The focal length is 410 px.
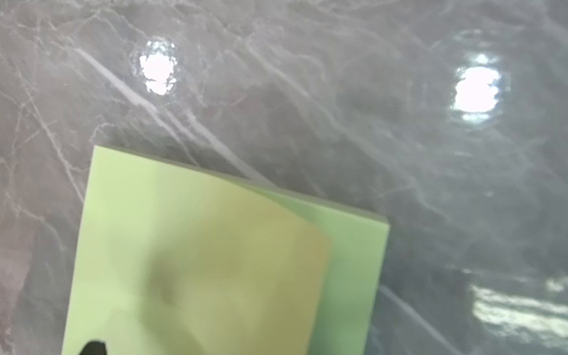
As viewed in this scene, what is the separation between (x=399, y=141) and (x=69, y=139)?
0.305ft

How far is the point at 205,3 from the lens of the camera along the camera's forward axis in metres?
0.107

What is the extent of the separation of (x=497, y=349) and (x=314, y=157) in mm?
54

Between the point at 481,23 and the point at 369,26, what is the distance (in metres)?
0.023

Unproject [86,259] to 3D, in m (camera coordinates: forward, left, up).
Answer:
(0.120, 0.061, -0.024)

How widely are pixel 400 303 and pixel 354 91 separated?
4.7cm

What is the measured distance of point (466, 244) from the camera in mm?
106

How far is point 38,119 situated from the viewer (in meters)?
0.118

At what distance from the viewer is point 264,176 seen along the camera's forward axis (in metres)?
0.110

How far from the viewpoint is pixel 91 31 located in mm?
112

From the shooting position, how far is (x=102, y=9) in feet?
0.365

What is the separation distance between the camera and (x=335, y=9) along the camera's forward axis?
104 mm

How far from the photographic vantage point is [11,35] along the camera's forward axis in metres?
0.116

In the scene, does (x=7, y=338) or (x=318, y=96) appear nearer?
(x=318, y=96)

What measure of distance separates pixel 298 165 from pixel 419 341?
46 millimetres

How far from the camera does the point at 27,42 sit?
116mm

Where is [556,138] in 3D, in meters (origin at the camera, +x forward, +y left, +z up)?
(0.102, -0.055, 0.009)

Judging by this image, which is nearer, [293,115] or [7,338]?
[293,115]

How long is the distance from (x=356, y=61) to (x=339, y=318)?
57 millimetres

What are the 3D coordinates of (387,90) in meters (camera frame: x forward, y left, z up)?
(0.104, -0.023, 0.020)
